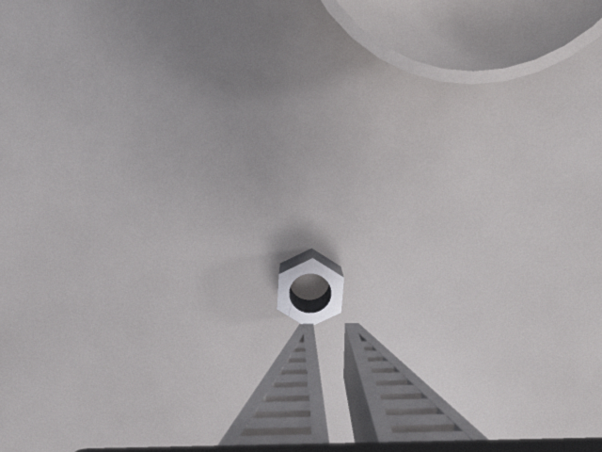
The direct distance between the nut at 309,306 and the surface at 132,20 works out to 97 millimeters.
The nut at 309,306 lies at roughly 155 millimeters from the camera.
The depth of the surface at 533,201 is 152 millimeters.
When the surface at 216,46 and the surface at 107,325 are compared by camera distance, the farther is the surface at 107,325.
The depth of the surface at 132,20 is 138 millimeters.
